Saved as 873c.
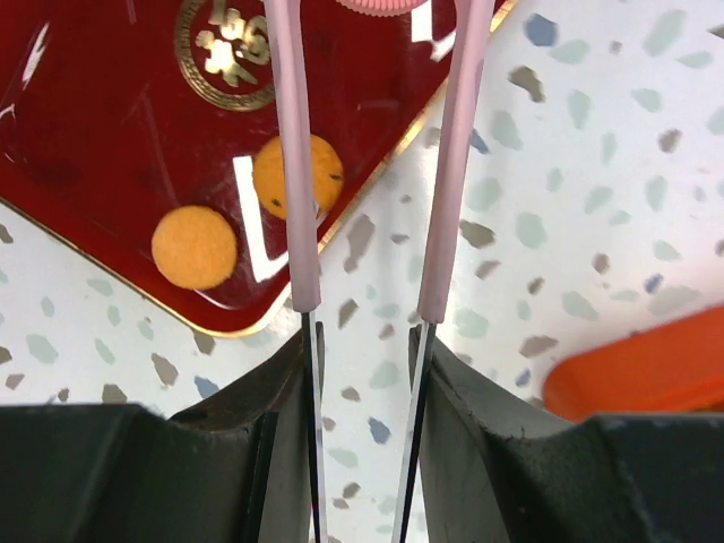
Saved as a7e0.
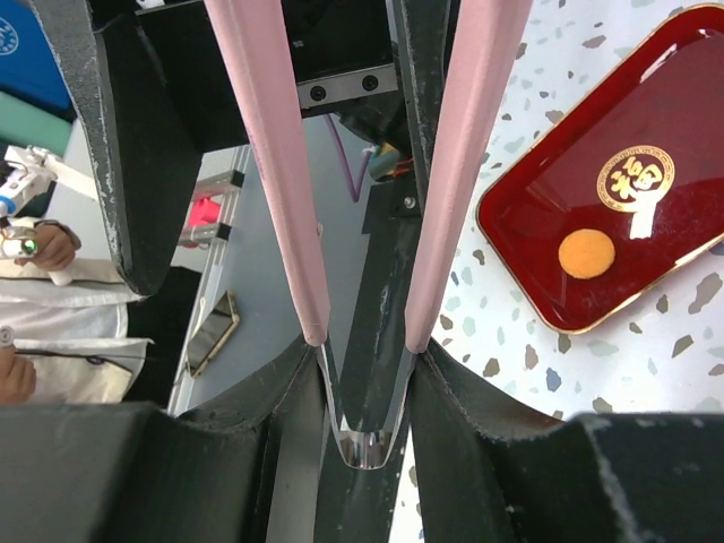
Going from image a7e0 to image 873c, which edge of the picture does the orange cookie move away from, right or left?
right
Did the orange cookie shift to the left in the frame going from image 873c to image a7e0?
no
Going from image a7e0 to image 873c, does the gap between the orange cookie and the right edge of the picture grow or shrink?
grow
